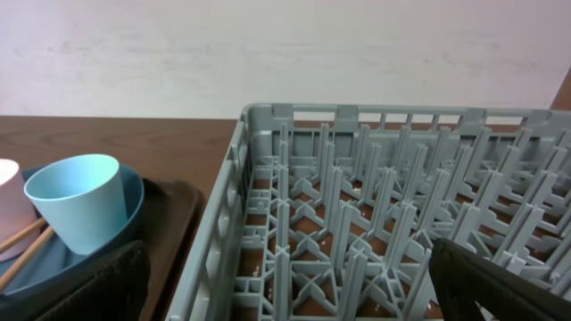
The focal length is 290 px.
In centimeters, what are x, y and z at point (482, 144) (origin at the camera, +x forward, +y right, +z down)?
(41.5, 28.8, -2.2)

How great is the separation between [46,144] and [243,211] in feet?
1.386

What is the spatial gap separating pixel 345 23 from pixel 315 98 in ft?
0.485

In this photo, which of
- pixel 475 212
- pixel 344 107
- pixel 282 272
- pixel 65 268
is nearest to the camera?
pixel 282 272

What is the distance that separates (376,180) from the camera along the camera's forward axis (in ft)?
1.242

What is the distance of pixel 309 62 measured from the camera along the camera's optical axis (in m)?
0.557

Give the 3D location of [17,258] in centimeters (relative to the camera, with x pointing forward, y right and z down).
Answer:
(28.9, -26.7, 10.0)

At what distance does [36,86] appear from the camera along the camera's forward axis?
0.588m

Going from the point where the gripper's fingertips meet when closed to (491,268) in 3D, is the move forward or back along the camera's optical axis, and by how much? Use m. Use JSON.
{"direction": "back", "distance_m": 0.022}

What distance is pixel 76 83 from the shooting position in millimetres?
584

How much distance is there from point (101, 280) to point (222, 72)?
542mm

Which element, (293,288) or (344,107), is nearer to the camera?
(293,288)

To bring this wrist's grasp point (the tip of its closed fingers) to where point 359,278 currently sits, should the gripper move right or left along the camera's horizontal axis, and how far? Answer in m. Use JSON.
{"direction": "right", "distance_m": 0.055}

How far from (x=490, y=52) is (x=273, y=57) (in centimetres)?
40.8

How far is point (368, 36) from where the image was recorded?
531 millimetres

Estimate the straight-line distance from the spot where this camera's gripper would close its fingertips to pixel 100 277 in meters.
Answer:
0.051

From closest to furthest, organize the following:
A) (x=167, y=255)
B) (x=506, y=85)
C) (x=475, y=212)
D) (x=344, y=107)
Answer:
(x=475, y=212), (x=167, y=255), (x=344, y=107), (x=506, y=85)

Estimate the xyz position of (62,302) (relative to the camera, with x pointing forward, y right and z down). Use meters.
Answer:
(0.060, -0.046, 0.030)

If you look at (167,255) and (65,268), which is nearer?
(65,268)

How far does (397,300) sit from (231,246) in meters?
0.151

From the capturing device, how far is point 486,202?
11.56 inches

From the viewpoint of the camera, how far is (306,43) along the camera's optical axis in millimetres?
539

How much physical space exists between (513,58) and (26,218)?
781mm

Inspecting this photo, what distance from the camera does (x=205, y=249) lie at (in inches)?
7.57

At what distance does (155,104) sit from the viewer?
604mm

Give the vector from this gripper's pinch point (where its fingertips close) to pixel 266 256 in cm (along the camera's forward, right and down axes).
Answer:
(20.0, -1.7, 6.4)
